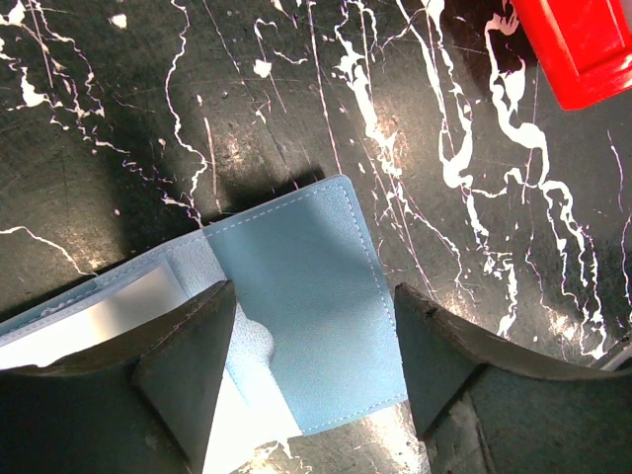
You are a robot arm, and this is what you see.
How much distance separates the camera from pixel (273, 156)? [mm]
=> From the viewpoint of this photo, pixel (273, 156) is 153 millimetres away.
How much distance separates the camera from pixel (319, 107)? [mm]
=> From the viewpoint of this photo, pixel (319, 107) is 155 millimetres away.
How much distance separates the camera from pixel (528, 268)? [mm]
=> From the viewpoint of this photo, pixel (528, 268) is 218 millimetres away.
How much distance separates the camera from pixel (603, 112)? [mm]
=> From the viewpoint of this photo, pixel (603, 112) is 211 millimetres away.
